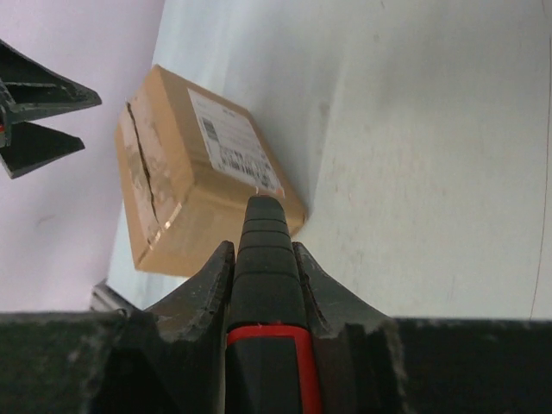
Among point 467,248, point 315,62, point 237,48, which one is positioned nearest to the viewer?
point 467,248

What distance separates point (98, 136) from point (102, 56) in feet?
0.525

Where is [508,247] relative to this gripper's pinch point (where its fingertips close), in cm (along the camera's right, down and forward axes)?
(13.2, 0.4, 5.6)

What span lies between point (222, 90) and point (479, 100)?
1.088ft

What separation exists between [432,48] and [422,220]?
0.401 ft

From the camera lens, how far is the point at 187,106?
31.8 cm

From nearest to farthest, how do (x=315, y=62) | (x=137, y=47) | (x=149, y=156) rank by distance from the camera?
(x=149, y=156), (x=315, y=62), (x=137, y=47)

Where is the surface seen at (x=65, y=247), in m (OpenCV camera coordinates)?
(-0.414, 0.079, 0.714)

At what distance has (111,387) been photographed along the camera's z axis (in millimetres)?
39

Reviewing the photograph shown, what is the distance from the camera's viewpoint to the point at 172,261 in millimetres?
289

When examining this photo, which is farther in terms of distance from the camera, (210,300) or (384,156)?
(384,156)

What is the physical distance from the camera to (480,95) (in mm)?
231

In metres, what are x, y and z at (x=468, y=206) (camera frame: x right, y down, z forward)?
(0.115, 0.000, 0.225)

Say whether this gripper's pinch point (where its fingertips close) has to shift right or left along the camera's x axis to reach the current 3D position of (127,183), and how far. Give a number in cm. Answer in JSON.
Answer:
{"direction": "left", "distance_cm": 13.0}

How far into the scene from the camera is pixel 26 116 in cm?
29.2

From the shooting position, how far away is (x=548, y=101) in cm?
20.3

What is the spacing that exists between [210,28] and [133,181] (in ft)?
1.094

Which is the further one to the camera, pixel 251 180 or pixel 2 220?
pixel 2 220

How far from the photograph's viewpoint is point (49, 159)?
39.0 cm

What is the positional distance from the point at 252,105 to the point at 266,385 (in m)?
0.385

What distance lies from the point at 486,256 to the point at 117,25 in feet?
2.615

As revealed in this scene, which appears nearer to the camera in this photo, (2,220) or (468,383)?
(468,383)

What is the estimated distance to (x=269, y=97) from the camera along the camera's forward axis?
401 mm

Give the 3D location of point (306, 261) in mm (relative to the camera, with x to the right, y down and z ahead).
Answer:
(10, 18, 122)

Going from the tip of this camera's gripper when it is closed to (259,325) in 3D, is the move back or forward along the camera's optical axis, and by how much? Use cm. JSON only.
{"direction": "back", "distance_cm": 6.9}

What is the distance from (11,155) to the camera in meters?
0.367

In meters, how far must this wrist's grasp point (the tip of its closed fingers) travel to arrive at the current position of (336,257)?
0.155
